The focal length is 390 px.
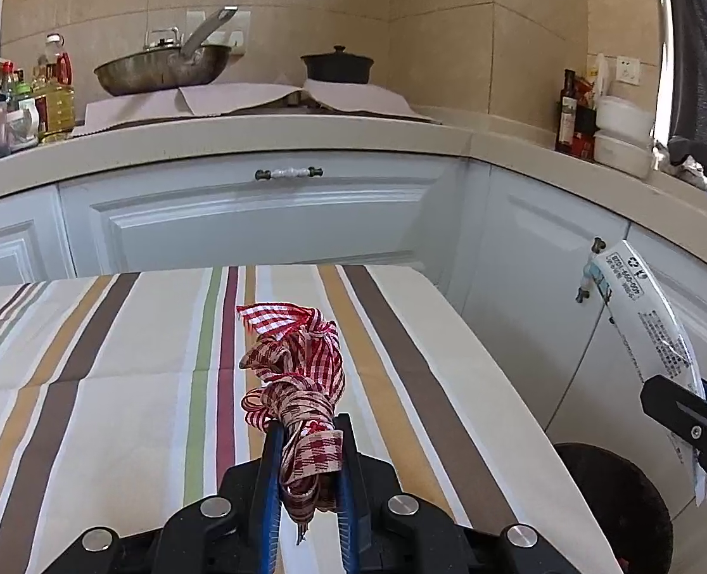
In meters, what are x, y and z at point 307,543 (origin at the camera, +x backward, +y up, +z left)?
(-0.168, -0.131, 0.021)

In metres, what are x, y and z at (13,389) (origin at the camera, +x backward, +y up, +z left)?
(-0.226, -0.077, 0.285)

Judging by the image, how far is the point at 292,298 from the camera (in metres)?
0.41

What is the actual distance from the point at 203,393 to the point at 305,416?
0.19 metres

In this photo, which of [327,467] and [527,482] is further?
[527,482]

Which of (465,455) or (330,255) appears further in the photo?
(330,255)

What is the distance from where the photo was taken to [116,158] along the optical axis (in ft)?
1.62

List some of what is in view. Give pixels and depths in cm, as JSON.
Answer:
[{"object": "gingham ribbon", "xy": [296, 367], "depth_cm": 11.9}, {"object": "striped counter", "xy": [49, 392], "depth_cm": 23.0}]

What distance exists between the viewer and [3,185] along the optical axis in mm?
408

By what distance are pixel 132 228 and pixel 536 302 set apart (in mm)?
753

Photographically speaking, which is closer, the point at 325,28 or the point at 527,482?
the point at 527,482

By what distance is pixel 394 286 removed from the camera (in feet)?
1.49

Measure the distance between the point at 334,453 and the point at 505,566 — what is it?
0.170 feet

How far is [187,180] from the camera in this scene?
22.72 inches

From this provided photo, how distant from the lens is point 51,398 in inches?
8.91

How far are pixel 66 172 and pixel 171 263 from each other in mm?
250

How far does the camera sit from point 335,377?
12.3 centimetres

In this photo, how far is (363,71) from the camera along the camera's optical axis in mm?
886
